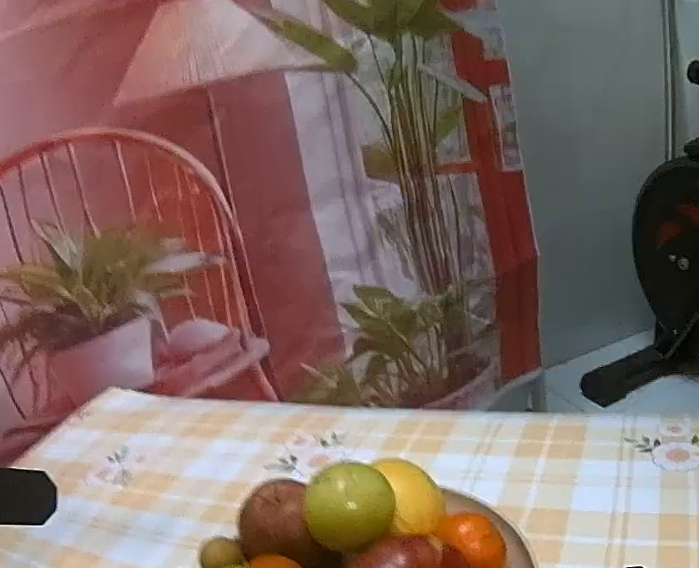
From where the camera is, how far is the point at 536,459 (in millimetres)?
405

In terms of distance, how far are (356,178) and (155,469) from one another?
1.685 ft

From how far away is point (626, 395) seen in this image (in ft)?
4.297

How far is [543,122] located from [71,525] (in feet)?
4.085

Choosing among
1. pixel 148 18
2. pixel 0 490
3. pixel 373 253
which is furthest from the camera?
pixel 373 253

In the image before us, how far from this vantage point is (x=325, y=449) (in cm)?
48.0

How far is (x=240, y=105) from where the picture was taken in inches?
30.50

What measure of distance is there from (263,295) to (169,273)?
13.6 cm

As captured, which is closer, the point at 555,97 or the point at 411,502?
the point at 411,502

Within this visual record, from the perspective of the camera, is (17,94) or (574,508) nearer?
(574,508)

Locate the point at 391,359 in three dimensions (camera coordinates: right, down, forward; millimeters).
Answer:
(65, 117, 953)

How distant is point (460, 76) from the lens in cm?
92.6

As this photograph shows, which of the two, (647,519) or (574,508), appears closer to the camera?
(647,519)

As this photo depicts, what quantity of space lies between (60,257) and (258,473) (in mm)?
403

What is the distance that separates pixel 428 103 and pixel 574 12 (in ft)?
2.238

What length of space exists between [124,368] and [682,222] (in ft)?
3.687

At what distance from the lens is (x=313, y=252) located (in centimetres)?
86.7

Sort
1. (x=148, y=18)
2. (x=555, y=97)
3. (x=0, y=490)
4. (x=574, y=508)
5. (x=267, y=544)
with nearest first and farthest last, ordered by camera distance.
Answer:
(x=0, y=490), (x=267, y=544), (x=574, y=508), (x=148, y=18), (x=555, y=97)

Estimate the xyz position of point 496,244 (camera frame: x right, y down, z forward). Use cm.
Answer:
(23.9, -6.9, 100.8)

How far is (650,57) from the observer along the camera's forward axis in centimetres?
138.8

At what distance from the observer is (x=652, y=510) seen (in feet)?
1.063

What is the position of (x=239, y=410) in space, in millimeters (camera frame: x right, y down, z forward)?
(-106, 119, 582)

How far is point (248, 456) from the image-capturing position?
0.495 m
